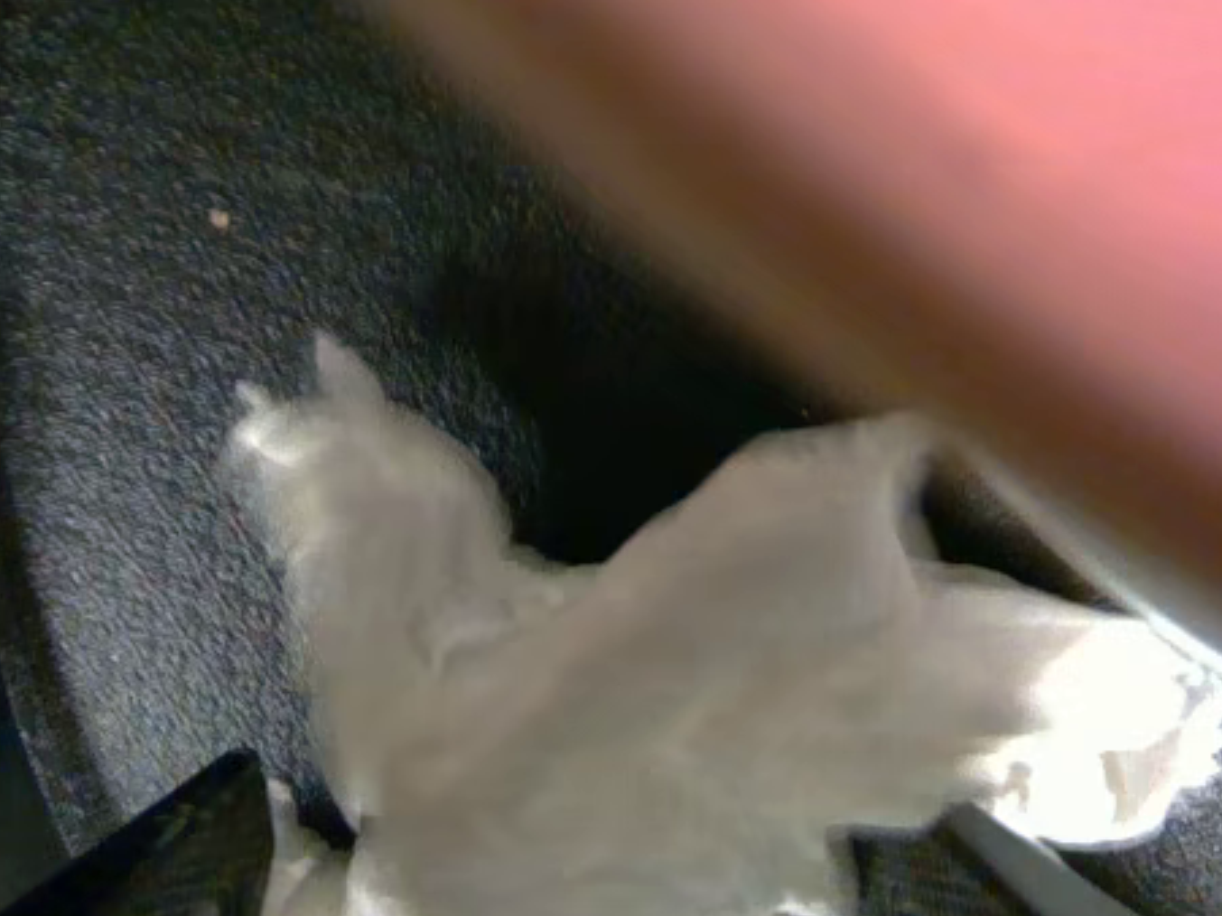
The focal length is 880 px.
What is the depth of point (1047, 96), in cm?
8.0
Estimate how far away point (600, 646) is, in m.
0.08
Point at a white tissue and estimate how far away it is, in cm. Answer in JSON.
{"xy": [613, 727], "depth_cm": 8.2}
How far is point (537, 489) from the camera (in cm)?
9.5
